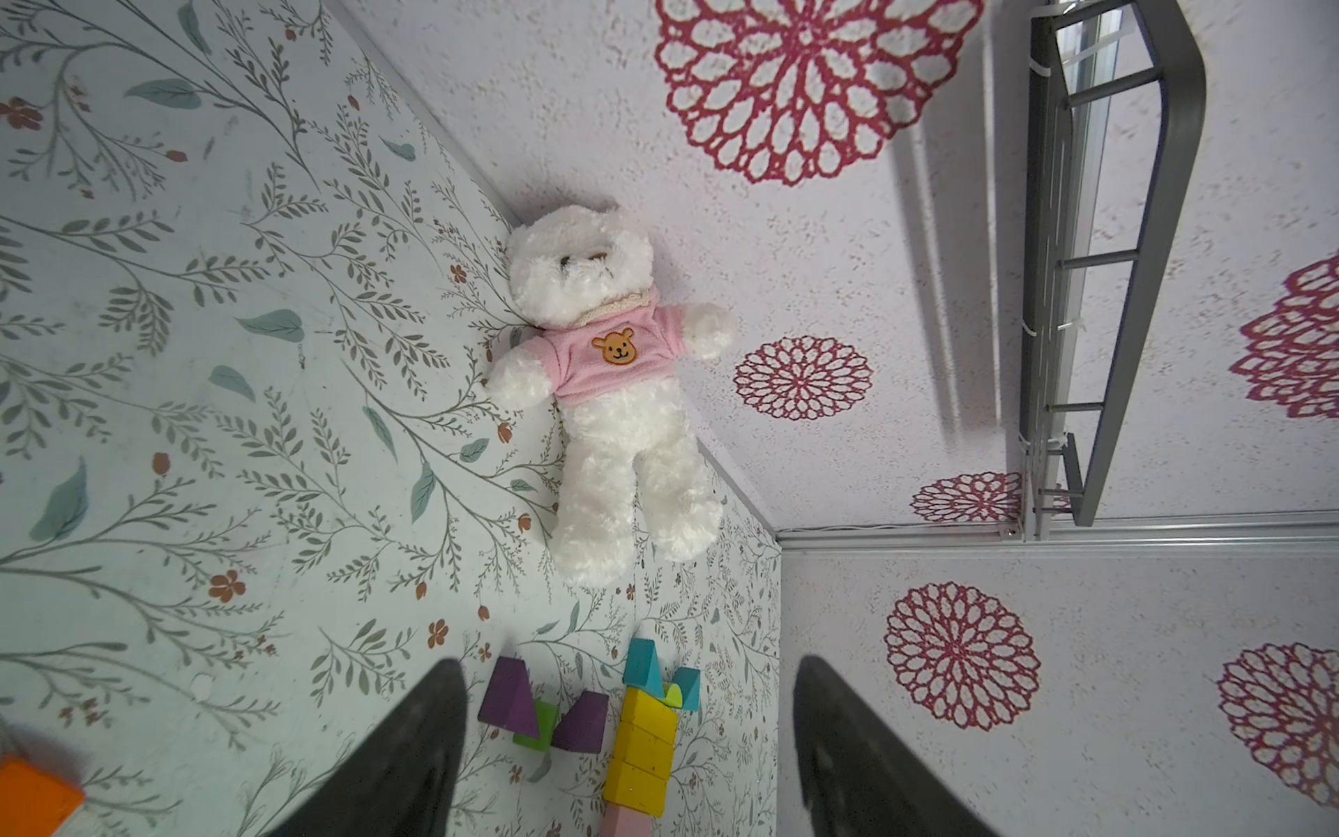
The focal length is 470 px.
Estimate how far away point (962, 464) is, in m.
0.687
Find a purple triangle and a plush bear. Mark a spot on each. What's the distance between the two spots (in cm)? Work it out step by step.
Purple triangle: at (579, 736), depth ~ 38.0 cm
Plush bear: at (602, 356), depth ~ 39.7 cm
Offset in the image plane ~ 29.2 cm
Depth offset = 39.7 - 38.0 = 1.7 cm
Total distance = sqrt(offset in the image plane**2 + depth offset**2) = sqrt(29.2**2 + 1.7**2) = 29.2 cm
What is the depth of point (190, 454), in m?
0.227
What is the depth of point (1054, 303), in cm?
31.8
